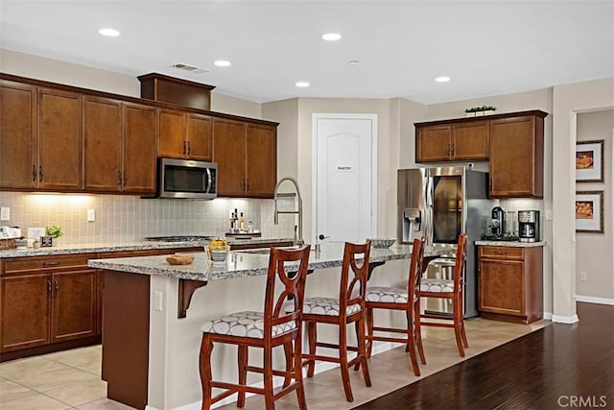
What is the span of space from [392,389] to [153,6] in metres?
3.16

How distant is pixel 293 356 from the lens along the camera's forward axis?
343 centimetres

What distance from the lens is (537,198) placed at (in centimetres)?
657

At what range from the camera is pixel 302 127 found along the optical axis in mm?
7082

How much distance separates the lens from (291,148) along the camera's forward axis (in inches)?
282

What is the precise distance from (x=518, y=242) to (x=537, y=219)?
0.50 meters

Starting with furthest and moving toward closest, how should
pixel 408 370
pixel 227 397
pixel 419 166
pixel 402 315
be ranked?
pixel 419 166 → pixel 402 315 → pixel 408 370 → pixel 227 397

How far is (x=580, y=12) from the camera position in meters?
4.05

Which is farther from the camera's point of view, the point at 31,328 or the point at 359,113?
the point at 359,113

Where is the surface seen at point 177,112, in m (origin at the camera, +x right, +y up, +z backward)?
(-1.40, 1.00, -6.08)

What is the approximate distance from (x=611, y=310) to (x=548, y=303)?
1188 mm

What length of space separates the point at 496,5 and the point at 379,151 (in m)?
3.28

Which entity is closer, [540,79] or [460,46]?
[460,46]

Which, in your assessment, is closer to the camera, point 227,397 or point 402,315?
point 227,397

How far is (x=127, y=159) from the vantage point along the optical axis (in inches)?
221

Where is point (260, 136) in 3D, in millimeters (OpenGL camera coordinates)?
(-590, 864, -7102)

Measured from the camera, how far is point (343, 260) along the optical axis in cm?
359

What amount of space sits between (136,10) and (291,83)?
2.49 metres

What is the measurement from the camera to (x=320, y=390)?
3801 millimetres

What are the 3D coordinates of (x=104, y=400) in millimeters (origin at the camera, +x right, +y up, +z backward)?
(-1292, -1246, -3564)

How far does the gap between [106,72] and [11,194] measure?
5.12ft

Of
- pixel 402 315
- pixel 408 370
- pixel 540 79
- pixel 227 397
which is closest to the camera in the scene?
pixel 227 397

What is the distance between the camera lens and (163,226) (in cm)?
632
